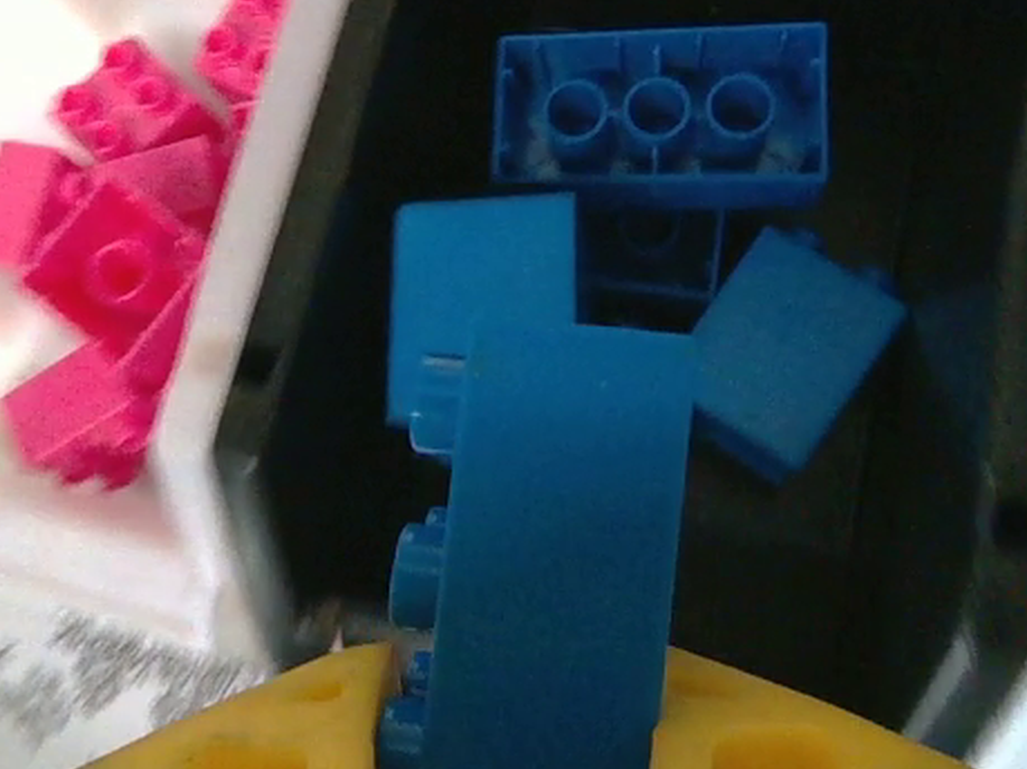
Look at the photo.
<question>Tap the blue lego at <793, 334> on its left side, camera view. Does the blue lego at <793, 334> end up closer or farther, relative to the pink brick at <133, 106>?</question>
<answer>Farther</answer>
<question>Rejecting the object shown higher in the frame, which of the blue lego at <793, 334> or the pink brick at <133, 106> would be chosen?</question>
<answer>The blue lego</answer>
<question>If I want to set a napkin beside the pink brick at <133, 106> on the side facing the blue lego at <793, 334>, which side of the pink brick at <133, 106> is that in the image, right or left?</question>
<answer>Right</answer>
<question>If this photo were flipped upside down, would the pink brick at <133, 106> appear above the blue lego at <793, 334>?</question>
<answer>No</answer>
